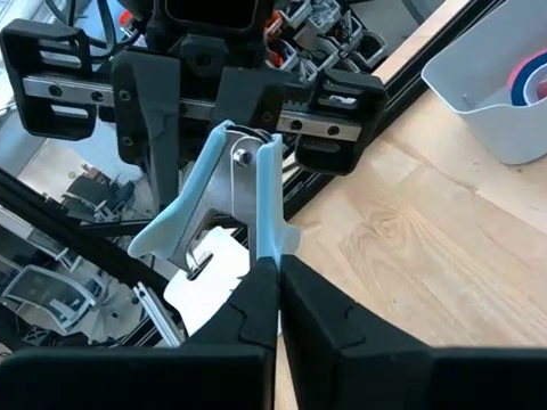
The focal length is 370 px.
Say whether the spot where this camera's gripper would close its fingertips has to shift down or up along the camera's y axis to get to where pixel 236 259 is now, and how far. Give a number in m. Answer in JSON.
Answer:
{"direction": "down", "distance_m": 0.065}

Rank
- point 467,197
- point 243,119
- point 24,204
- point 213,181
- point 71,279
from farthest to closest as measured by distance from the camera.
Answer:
1. point 71,279
2. point 24,204
3. point 467,197
4. point 243,119
5. point 213,181

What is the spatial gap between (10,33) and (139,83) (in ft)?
0.203

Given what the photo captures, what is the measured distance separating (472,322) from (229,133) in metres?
0.271

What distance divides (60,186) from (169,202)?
4445 mm

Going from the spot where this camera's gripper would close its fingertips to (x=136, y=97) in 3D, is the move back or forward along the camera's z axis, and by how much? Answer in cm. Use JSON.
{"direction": "forward", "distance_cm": 5.3}

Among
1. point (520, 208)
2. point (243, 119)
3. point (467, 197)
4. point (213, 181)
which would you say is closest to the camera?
point (213, 181)

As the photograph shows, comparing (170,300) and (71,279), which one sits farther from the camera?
(71,279)

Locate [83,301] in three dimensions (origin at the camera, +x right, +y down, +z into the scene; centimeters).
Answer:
(-165.1, 83.8, 305.1)

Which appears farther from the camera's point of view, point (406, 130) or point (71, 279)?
point (71, 279)

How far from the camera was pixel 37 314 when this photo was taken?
2.948 meters

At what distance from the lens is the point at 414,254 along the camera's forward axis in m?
0.379

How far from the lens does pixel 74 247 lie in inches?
20.75

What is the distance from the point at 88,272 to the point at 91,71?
358.1cm

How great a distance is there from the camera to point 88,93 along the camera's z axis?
0.173 metres

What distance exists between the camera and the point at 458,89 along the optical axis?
0.431m

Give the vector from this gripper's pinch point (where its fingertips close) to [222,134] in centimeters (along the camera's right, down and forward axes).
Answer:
(-1.6, -4.1, 0.6)

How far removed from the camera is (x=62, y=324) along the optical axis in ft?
9.838

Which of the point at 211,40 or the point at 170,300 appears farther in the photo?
the point at 170,300

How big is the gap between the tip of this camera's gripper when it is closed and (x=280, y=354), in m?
0.348

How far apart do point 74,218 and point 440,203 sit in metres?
0.482

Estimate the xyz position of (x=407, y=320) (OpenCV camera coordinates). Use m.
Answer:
(0.117, 0.103, 0.337)

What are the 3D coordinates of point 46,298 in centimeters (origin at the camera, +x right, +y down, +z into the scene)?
(-194.4, 80.5, 296.5)

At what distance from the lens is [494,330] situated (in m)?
0.284

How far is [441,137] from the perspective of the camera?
460 mm

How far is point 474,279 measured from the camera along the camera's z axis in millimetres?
318

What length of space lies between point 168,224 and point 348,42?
217.8cm
